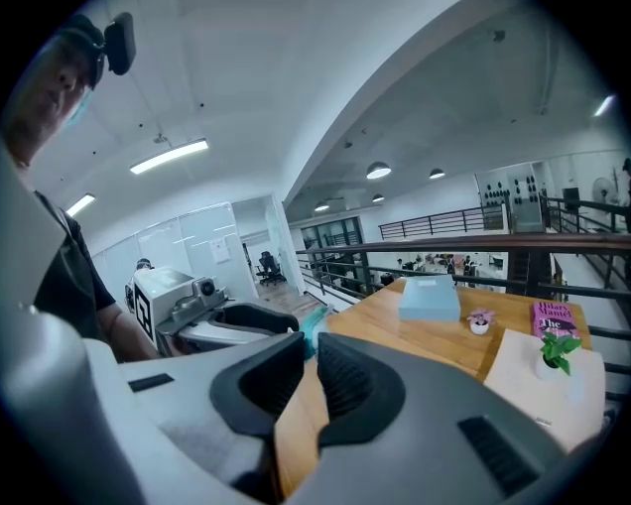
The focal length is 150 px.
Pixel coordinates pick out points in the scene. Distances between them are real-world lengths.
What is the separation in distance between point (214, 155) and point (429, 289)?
12.574ft

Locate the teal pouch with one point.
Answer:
(310, 327)

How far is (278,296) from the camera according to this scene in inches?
146.48

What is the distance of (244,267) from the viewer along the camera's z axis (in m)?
2.85

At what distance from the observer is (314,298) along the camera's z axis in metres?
2.99

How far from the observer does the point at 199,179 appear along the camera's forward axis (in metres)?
2.47

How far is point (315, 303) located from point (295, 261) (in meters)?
1.01

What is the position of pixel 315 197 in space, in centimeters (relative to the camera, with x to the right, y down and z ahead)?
(2.0, -217.0, 579.6)

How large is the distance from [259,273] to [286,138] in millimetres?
4480

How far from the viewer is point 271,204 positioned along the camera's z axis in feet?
10.89

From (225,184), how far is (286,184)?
4.207ft

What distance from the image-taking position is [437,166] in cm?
416.9

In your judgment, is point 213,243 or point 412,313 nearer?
point 412,313

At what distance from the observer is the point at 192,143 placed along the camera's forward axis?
1397mm

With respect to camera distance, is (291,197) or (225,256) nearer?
(225,256)

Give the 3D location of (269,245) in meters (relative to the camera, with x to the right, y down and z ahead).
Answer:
(-1.820, -0.278, 5.783)

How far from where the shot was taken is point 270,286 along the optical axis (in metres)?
4.92
